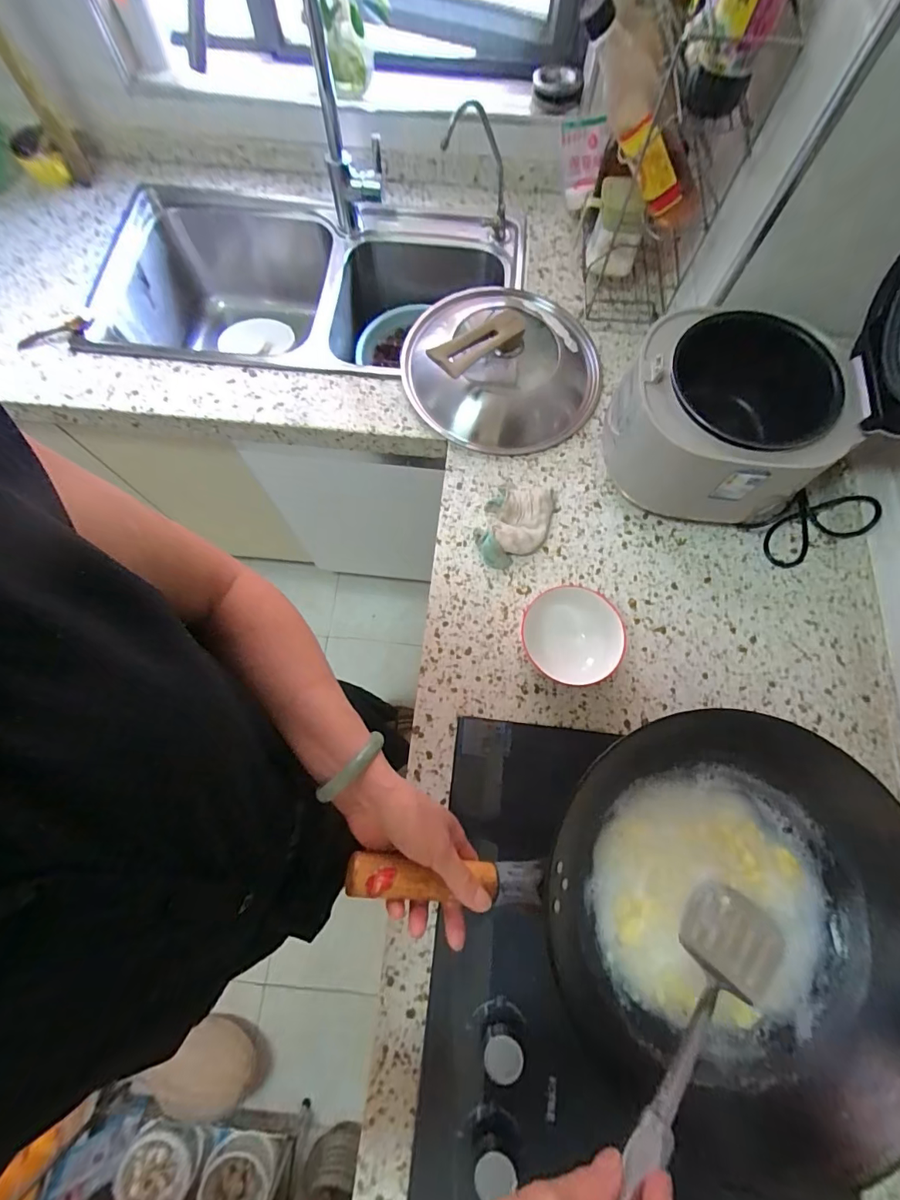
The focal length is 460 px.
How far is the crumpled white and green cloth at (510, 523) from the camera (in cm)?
67.3
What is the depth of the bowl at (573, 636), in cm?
60.7
